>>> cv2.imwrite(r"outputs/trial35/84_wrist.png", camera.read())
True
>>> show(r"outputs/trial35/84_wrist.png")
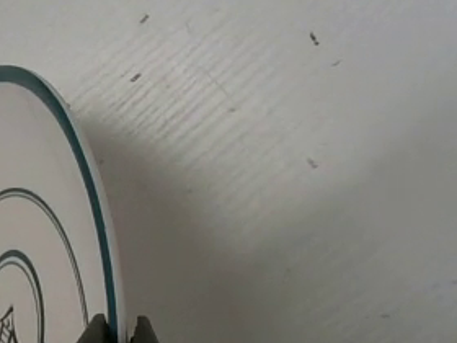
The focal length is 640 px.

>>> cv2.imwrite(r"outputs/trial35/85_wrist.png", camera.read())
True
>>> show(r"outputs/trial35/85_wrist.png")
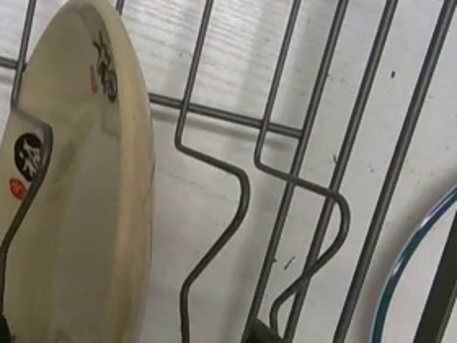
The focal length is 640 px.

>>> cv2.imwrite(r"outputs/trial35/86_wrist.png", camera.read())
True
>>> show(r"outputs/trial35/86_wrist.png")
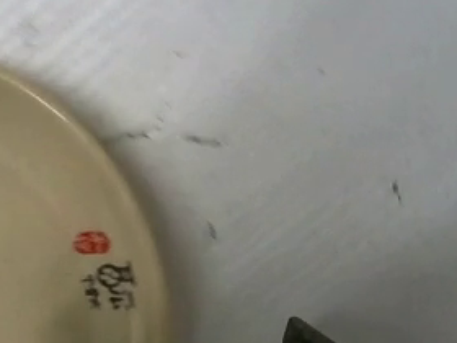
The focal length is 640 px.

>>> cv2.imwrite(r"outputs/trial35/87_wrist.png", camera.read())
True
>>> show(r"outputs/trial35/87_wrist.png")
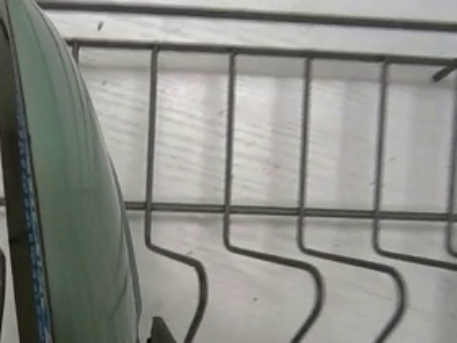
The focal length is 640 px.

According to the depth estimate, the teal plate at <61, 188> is 10.5 cm from the camera.
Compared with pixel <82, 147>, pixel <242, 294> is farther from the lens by 16.3 cm.
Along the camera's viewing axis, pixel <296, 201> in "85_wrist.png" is 27.1 cm out.
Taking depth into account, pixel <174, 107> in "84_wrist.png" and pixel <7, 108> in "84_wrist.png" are 6.3 cm apart.
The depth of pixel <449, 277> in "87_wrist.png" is 29.0 cm.
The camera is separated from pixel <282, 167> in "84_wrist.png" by 23.7 cm.
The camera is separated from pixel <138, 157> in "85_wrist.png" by 12.7 cm.
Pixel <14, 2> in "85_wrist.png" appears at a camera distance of 24.3 cm.
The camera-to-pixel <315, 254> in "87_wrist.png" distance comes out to 28.2 cm.
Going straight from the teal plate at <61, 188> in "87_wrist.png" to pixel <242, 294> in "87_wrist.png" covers 18.2 cm.
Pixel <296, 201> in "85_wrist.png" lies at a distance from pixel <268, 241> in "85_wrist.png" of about 2.0 cm.
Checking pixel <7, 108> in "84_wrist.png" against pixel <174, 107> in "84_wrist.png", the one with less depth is pixel <7, 108> in "84_wrist.png".
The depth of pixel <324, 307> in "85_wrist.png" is 27.8 cm.
